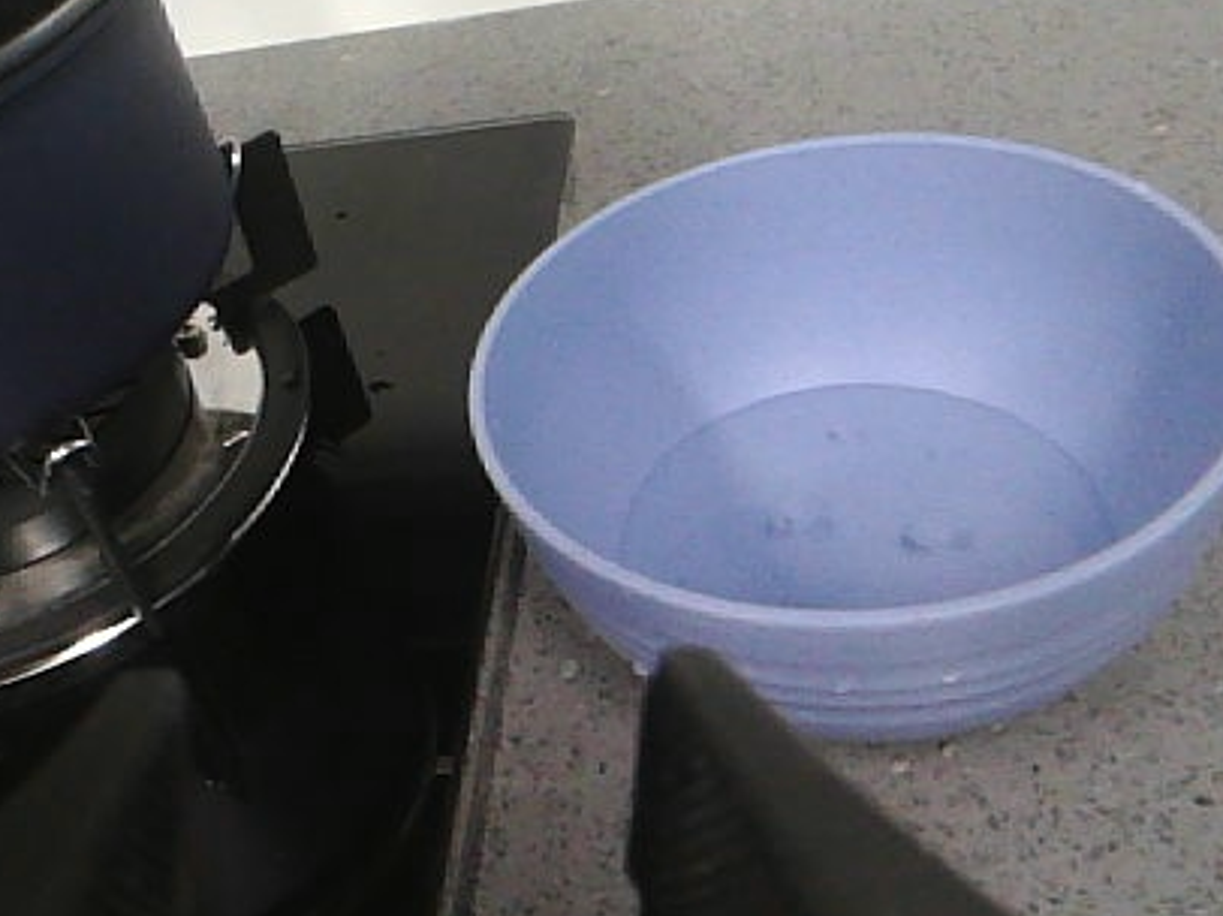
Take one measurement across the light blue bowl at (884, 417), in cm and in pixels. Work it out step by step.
Actual size ≈ 14.6 cm
Edge pixels: (515, 284), (1206, 543)
Size in pixels = sqrt((1206 - 515)^2 + (543 - 284)^2) = 738 px
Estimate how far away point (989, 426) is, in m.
0.342
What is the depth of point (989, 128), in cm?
46.3
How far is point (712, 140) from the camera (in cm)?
49.6
